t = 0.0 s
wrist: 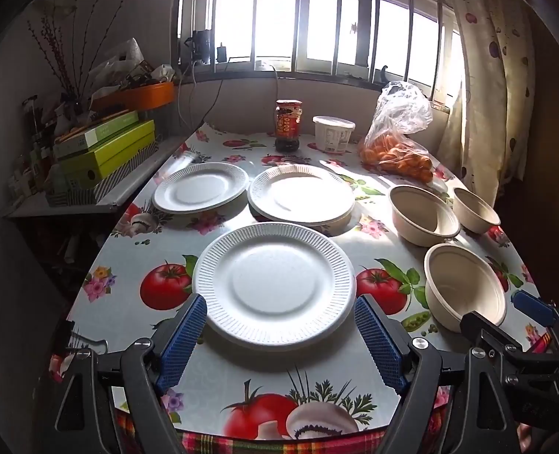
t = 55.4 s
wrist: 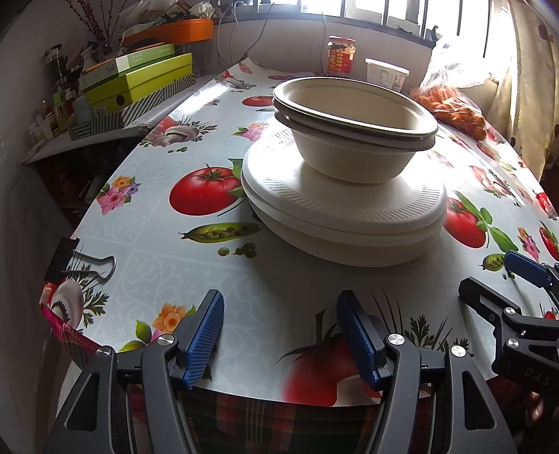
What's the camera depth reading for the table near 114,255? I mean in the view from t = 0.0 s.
25.8 cm
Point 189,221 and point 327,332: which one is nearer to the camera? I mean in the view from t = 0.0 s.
Point 327,332
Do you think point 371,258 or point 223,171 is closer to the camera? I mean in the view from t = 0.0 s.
Point 371,258
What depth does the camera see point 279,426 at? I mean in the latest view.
8.0 cm
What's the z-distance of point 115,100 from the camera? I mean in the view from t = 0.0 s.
48.1 cm
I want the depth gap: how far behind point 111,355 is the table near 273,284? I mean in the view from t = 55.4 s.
7.3 cm
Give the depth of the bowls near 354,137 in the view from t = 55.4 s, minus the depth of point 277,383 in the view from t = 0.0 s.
-4.1 cm
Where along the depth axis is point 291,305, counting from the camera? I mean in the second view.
12.3 cm
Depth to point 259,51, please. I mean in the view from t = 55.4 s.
58.3 cm
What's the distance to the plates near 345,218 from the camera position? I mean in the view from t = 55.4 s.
12.5 cm
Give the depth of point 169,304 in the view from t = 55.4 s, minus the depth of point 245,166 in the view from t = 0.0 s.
-36.3 cm
